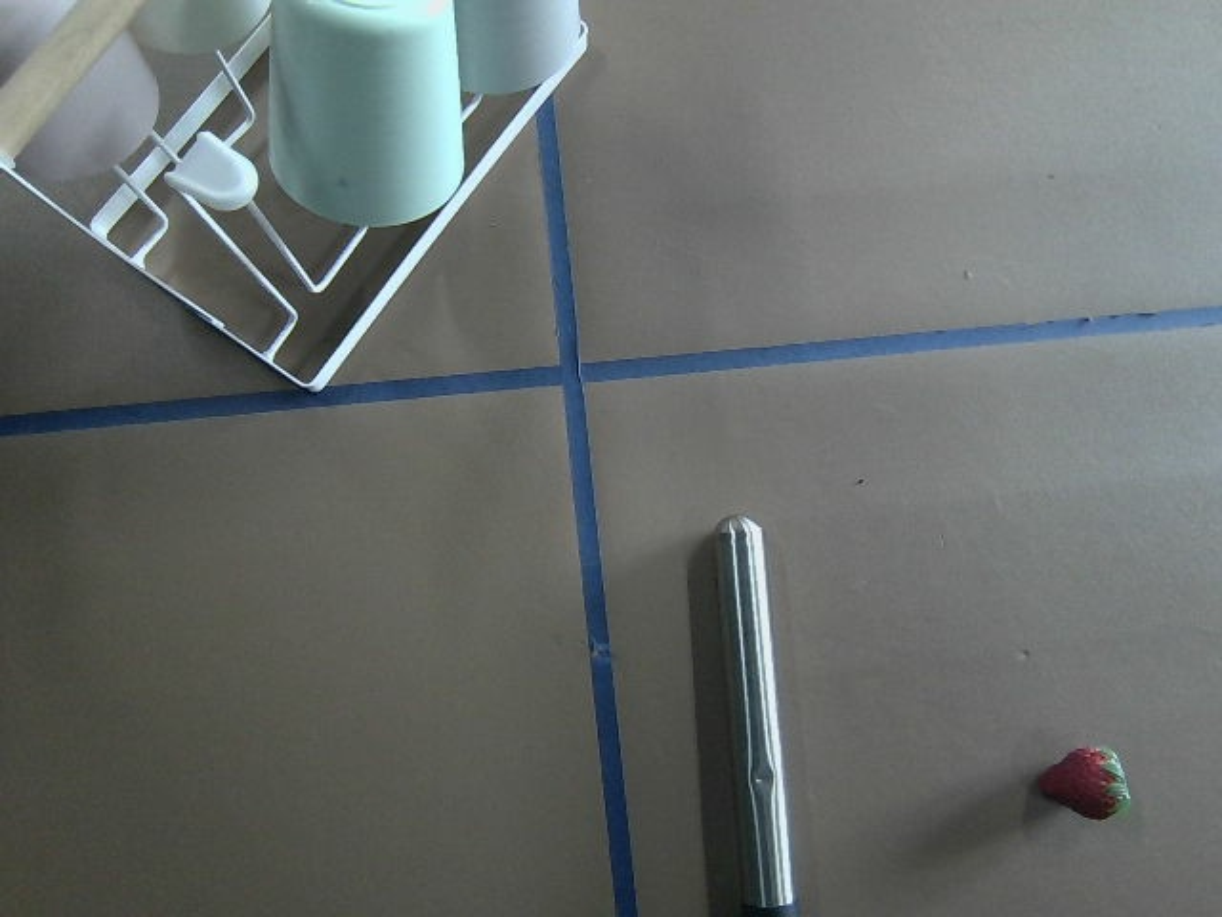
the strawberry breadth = 0.032 metres
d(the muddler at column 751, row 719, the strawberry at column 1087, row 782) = 0.155 metres
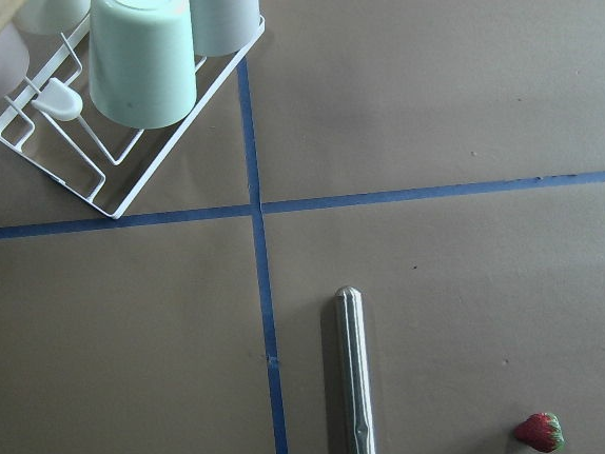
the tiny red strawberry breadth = 0.037 metres
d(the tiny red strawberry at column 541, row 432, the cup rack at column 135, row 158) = 0.414 metres
